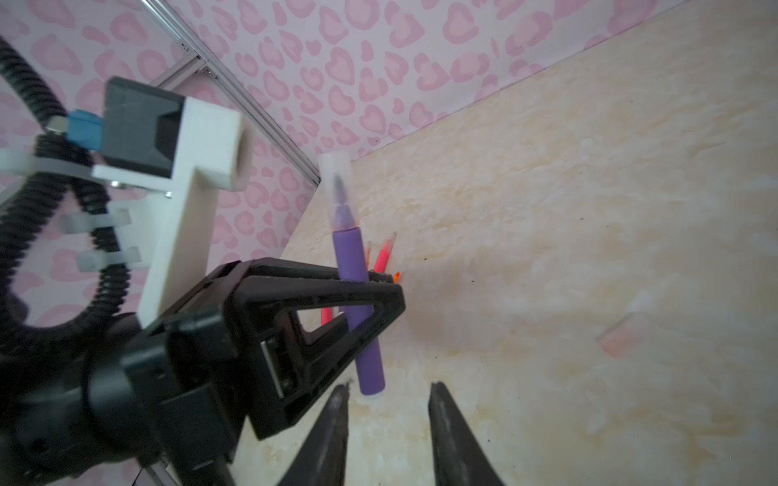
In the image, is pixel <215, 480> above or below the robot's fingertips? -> below
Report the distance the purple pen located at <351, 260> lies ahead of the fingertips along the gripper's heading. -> 0.061 meters
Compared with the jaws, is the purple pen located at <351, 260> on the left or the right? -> left
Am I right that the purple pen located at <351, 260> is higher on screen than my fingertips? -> yes
